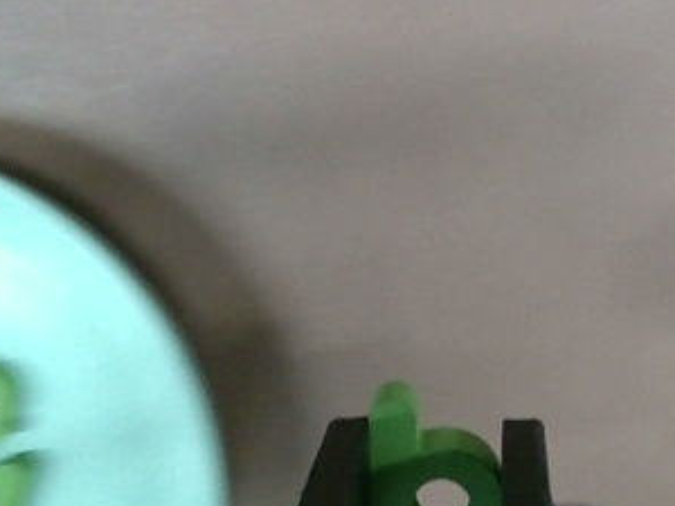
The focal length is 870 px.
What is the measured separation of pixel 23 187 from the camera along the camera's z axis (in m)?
0.275

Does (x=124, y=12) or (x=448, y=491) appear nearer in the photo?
(x=448, y=491)

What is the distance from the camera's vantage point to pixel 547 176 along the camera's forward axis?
0.256 m

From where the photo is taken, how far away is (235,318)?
288 millimetres

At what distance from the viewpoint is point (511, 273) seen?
26.6 centimetres

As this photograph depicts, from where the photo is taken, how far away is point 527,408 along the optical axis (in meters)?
0.277

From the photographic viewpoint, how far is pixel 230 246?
0.922ft

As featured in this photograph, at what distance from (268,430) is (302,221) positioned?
0.071 m

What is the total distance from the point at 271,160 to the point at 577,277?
100 mm

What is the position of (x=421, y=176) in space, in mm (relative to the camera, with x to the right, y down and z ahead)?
(26, -23, 263)

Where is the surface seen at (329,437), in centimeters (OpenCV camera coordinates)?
(-0.1, 3.1, 15.5)

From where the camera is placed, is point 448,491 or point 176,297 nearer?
point 448,491

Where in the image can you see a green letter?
(430, 498)

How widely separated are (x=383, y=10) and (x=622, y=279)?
109 mm

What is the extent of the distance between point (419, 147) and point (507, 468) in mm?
139

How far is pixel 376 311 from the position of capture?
0.910ft

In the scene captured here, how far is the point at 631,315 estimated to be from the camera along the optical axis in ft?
0.859
